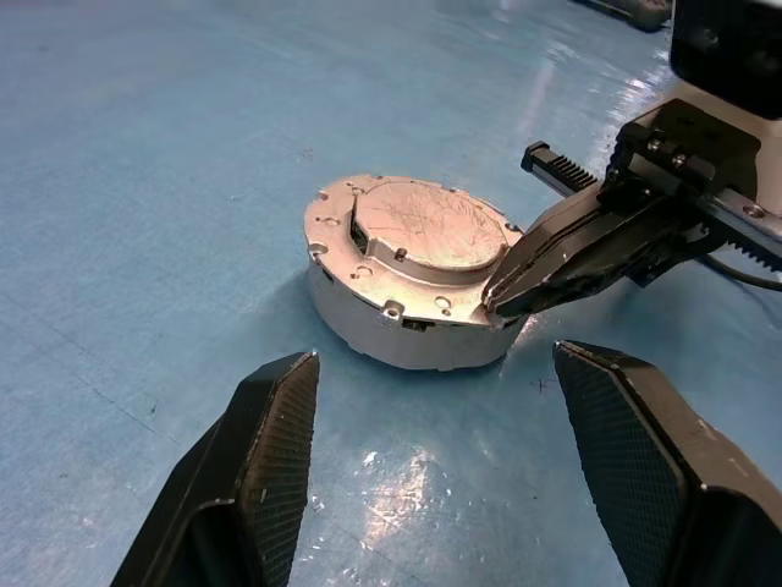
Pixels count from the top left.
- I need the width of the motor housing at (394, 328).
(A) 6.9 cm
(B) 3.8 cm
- A
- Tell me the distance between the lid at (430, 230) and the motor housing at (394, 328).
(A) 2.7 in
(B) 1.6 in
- B
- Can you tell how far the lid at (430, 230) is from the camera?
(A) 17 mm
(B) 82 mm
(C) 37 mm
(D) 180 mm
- D
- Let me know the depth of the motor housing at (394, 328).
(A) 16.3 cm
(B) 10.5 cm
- A
